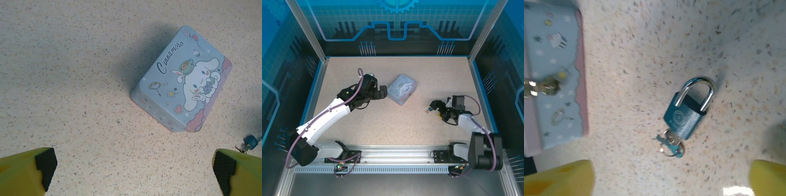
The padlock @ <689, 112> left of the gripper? No.
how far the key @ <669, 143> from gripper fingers 5.6 centimeters.
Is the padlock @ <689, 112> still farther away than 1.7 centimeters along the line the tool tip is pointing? Yes.
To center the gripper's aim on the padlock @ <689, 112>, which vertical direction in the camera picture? Up.
